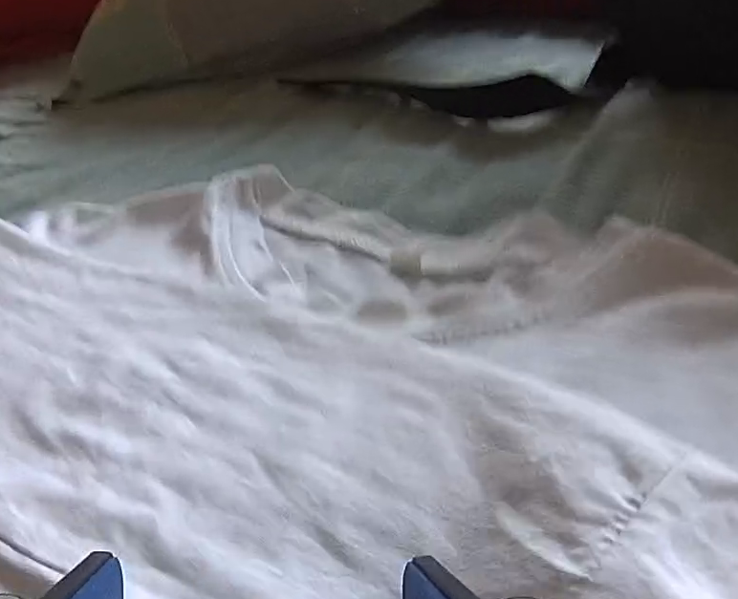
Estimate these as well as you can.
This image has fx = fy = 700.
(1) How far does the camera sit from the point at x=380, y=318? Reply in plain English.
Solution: The point at x=380, y=318 lies at roughly 244 millimetres from the camera.
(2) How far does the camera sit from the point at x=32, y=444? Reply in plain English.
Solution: The point at x=32, y=444 lies at roughly 216 millimetres from the camera.
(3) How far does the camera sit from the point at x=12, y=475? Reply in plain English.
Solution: The point at x=12, y=475 lies at roughly 204 millimetres from the camera.
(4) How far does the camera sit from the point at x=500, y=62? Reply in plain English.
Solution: The point at x=500, y=62 lies at roughly 457 millimetres from the camera.
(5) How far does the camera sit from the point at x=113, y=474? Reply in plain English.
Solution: The point at x=113, y=474 lies at roughly 198 millimetres from the camera.
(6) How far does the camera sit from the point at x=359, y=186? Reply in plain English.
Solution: The point at x=359, y=186 lies at roughly 338 millimetres from the camera.
